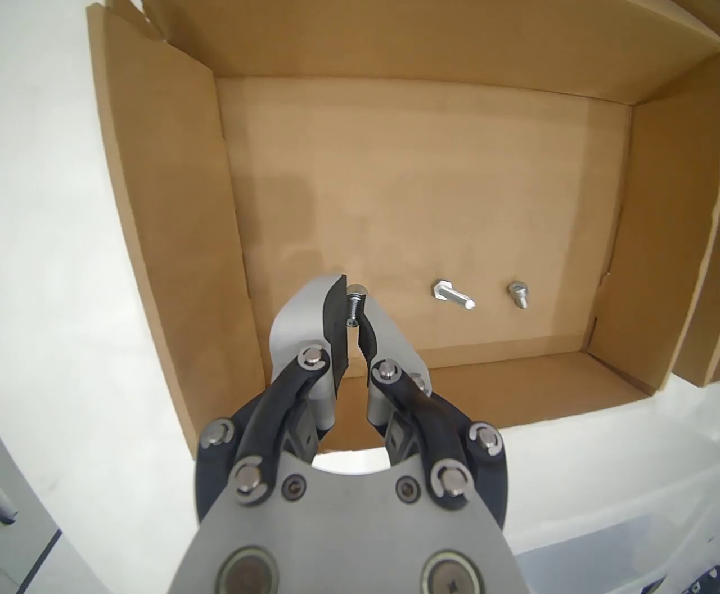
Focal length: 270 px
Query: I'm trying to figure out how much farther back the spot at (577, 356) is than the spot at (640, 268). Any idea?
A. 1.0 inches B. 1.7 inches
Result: B. 1.7 inches
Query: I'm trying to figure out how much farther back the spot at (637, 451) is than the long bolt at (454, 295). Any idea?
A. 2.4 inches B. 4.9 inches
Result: B. 4.9 inches
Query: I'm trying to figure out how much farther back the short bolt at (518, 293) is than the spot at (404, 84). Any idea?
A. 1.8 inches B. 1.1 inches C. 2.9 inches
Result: A. 1.8 inches
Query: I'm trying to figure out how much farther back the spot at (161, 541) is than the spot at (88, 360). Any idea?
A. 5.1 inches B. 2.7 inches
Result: B. 2.7 inches
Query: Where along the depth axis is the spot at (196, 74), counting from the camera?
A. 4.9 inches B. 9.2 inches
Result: A. 4.9 inches
